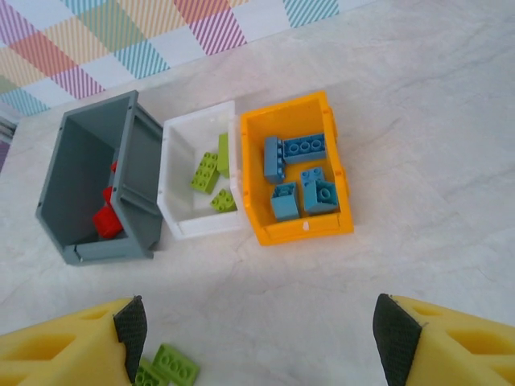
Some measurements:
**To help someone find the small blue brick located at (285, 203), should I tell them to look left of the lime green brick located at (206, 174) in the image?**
No

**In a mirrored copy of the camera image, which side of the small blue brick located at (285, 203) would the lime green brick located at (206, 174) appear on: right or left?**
Right

